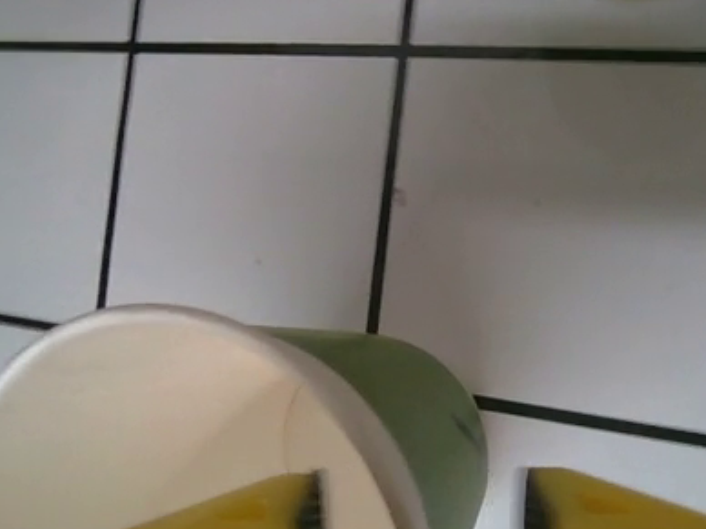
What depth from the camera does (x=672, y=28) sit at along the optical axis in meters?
0.185

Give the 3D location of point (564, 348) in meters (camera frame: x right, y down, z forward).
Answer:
(0.058, 0.023, 0.194)

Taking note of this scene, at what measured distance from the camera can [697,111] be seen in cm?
18.2

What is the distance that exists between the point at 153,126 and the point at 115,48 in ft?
0.112

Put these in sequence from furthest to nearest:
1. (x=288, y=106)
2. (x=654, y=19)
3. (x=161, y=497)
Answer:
1. (x=288, y=106)
2. (x=654, y=19)
3. (x=161, y=497)

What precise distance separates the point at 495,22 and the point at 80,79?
14.9cm

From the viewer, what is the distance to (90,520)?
0.477 feet

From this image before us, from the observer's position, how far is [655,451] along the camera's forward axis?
0.605 ft

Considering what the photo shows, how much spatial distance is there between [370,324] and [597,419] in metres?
0.070

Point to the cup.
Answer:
(392, 428)

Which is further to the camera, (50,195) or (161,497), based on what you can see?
(50,195)

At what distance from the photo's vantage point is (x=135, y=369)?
13.6cm

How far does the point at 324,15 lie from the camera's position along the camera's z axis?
0.225 m

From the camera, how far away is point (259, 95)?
232mm

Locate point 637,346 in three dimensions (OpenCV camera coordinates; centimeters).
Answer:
(7.6, 2.2, 18.7)

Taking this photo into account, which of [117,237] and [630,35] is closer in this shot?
[630,35]

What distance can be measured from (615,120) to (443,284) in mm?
66

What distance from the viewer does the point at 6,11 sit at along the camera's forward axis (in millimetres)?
275
